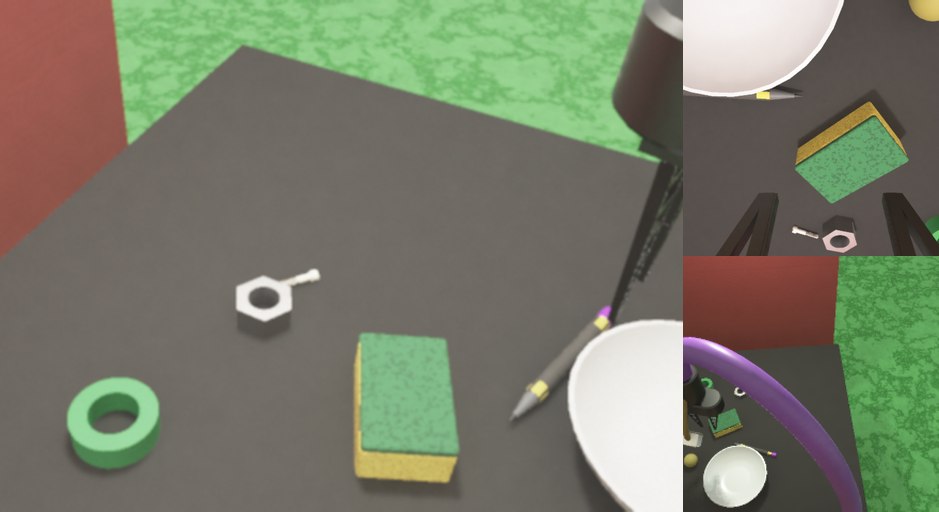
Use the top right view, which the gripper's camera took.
the bolt located at (804,232)/the sponge located at (850,154) farther from lens: The bolt.
which nearer point (772,3) or the nut located at (839,228): Point (772,3).
distance from camera to point (780,217): 0.330m.
point (772,3) distance from the sponge located at (850,154): 0.142m.
